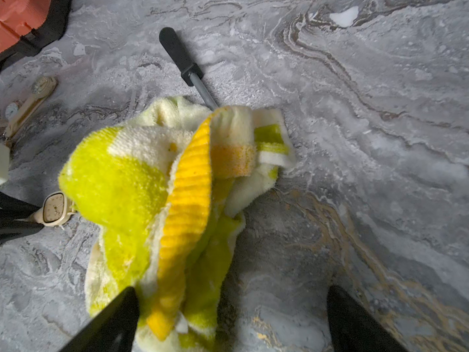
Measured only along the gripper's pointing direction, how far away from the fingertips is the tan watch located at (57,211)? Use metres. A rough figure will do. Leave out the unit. 0.13
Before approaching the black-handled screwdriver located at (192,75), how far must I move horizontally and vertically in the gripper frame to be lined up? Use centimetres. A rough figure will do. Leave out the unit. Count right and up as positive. [-4, 7]
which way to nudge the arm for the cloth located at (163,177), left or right left
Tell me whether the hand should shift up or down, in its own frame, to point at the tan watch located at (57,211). down
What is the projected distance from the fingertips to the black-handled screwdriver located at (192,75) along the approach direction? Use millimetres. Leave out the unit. 170
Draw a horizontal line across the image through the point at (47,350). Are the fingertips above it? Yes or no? Yes.
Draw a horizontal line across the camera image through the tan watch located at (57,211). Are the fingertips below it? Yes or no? Yes.
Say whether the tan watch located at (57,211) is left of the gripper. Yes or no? Yes.
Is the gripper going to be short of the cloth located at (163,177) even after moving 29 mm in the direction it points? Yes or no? Yes.
